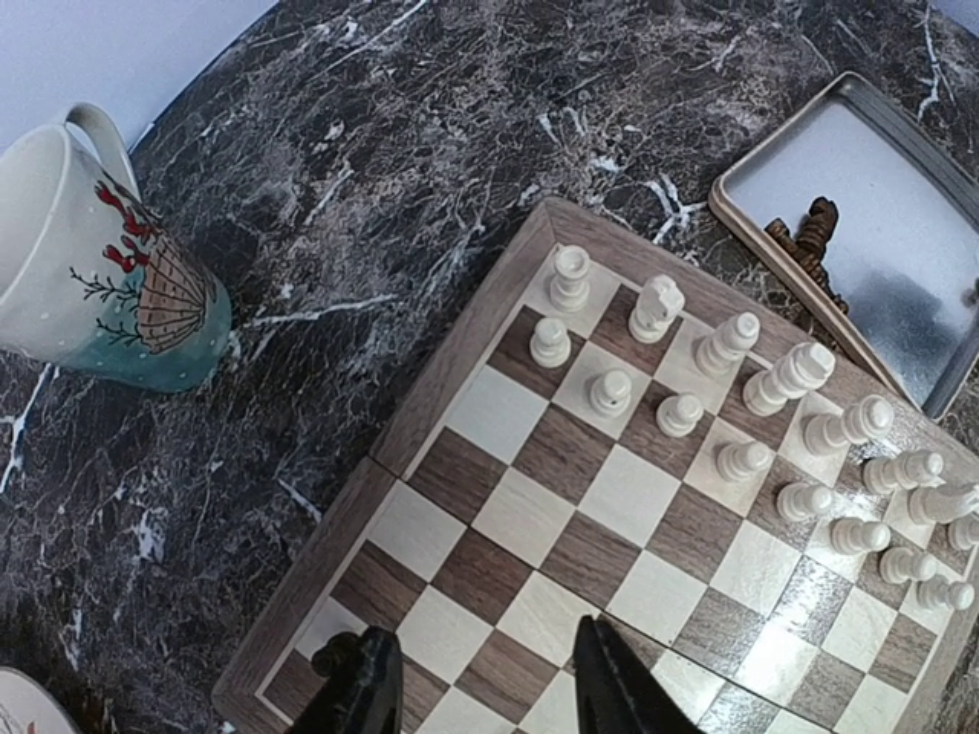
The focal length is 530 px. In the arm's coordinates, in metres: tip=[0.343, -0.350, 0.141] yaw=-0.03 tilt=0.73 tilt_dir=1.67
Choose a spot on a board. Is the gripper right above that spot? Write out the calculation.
Board: pixel (508, 513)
Going straight down, the gripper lands at: (520, 589)
Error right in the picture ≈ -0.004 m
Error up in the picture ≈ 0.029 m
Picture right, in the arm's axes = (cos(yaw), sin(yaw)) = (cos(-0.03), sin(-0.03)) = (1.000, -0.030)
Picture up, in the arm's axes = (-sin(yaw), cos(yaw)) = (0.030, 1.000)
Move = error right * picture right + error up * picture up = -0.004 * (1.000, -0.030) + 0.029 * (0.030, 1.000) = (-0.003, 0.029) m
Goal = tip + move = (0.343, -0.350) + (-0.003, 0.029) = (0.340, -0.321) m
Distance to move = sqrt((-0.003)^2 + 0.029^2) = 0.029 m
Lined up (within 0.02 m)? 0.029 >= 0.02, so no
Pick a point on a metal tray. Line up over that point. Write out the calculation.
Metal tray: pixel (903, 256)
Going straight down, the gripper lands at: (520, 589)
Error right in the picture ≈ 0.224 m
Error up in the picture ≈ 0.146 m
Picture right, in the arm's axes = (cos(yaw), sin(yaw)) = (cos(-0.03), sin(-0.03)) = (1.000, -0.030)
Picture up, in the arm's axes = (-sin(yaw), cos(yaw)) = (0.030, 1.000)
Move = error right * picture right + error up * picture up = 0.224 * (1.000, -0.030) + 0.146 * (0.030, 1.000) = (0.228, 0.139) m
Goal = tip + move = (0.343, -0.350) + (0.228, 0.139) = (0.571, -0.211) m
Distance to move = sqrt(0.228^2 + 0.139^2) = 0.267 m
Already lined up (within 0.02 m)? 0.267 >= 0.02, so no
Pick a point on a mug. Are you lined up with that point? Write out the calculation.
Mug: pixel (103, 294)
Going straight down, the gripper lands at: (520, 589)
Error right in the picture ≈ -0.151 m
Error up in the picture ≈ 0.104 m
Picture right, in the arm's axes = (cos(yaw), sin(yaw)) = (cos(-0.03), sin(-0.03)) = (1.000, -0.030)
Picture up, in the arm's axes = (-sin(yaw), cos(yaw)) = (0.030, 1.000)
Move = error right * picture right + error up * picture up = -0.151 * (1.000, -0.030) + 0.104 * (0.030, 1.000) = (-0.148, 0.109) m
Goal = tip + move = (0.343, -0.350) + (-0.148, 0.109) = (0.195, -0.241) m
Distance to move = sqrt((-0.148)^2 + 0.109^2) = 0.184 m
Lined up (within 0.02 m)? 0.184 >= 0.02, so no
